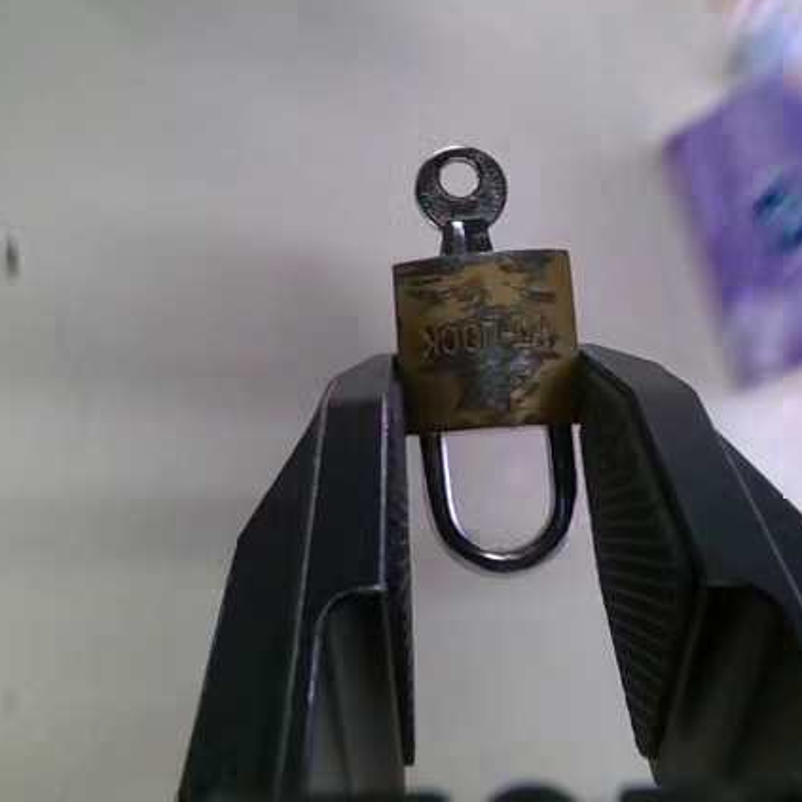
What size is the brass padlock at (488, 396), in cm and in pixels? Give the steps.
Real size ≈ 6.0 cm
Opposite edges: (479, 151), (496, 571)
Size in the image = √((496 − 479)² + (571 − 151)²) = 420 px
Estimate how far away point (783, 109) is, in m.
0.27
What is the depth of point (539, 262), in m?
0.10
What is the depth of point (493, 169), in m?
0.11
